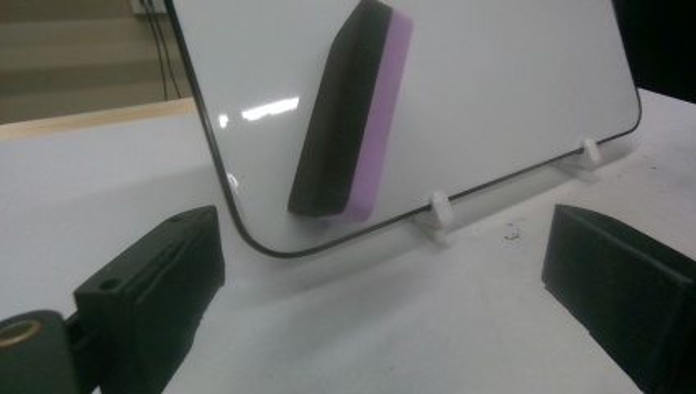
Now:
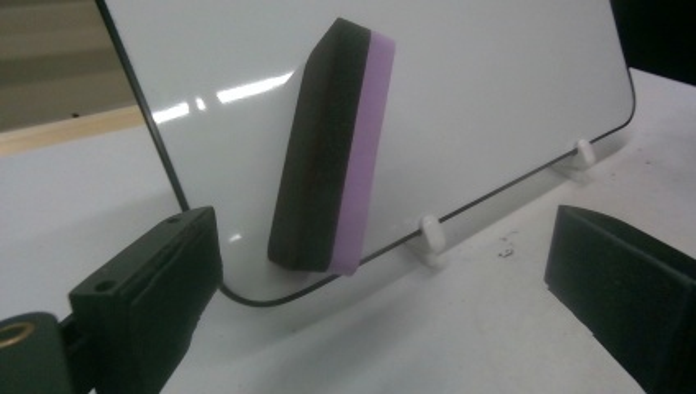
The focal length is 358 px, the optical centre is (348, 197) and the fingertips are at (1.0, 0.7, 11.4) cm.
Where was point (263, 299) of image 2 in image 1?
[282, 250]
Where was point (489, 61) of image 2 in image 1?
[499, 59]
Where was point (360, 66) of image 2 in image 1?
[381, 37]
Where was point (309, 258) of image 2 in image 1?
[325, 204]
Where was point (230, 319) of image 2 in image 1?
[251, 269]
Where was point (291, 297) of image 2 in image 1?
[307, 252]
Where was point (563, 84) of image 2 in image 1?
[569, 85]
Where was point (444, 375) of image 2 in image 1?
[448, 334]
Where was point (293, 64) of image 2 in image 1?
[319, 46]
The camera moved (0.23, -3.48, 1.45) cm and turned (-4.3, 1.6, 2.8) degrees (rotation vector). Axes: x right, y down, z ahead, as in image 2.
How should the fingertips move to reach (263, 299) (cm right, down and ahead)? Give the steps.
In image 1: (282, 250)
Lens distortion: small
Corrected for the turn = (282, 250) rotated by (4.3, -1.6, -2.8) degrees = (274, 226)
Parallax in y = 226 - 299 = -73 px
Pixels from centre = 226 - 197 = 29 px
Depth = (focal length * move down - pixels from centre * move ahead) / parallax = (358 * (-3.48) - 29 * 1.45) / (-73) = (-1245.84 - 42.05) / (-73) = -1287.89 / (-73) = 17.6 cm
Right of the camera = (x - centre x) * depth / focal length = (263 - 348) * 17.6 / 358 = -4.2 cm
Down from the camera = (y - centre y) * depth / focal length = (299 - 197) * 17.6 / 358 = 5.0 cm
From the fingertips = (right, down, depth) - fingertips = (-4.2, 5.0, 17.6) - (1.0, 0.7, 11.4) = (-5.2, 4.3, 6.2) cm
Between the fingers? no
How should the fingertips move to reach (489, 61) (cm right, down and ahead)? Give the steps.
In image 1: (499, 59)
Lens distortion: small
Corrected for the turn = (499, 59) rotated by (4.3, -1.6, -2.8) degrees = (484, 22)
Parallax in y = 22 - 61 = -39 px
Pixels from centre = 22 - 197 = -175 px
Depth = (focal length * move down - pixels from centre * move ahead) / parallax = (358 * (-3.48) - (-175) * 1.45) / (-39) = (-1245.84 - (-253.75)) / (-39) = -992.09 / (-39) = 25.4 cm
Right of the camera ≈ 10.2 cm
Down from the camera ≈ -9.8 cm
From the fingertips = (right, down, depth) - fingertips = (10.2, -9.8, 25.4) - (1.0, 0.7, 11.4) = (9.2, -10.5, 14.0) cm
Between the fingers? no
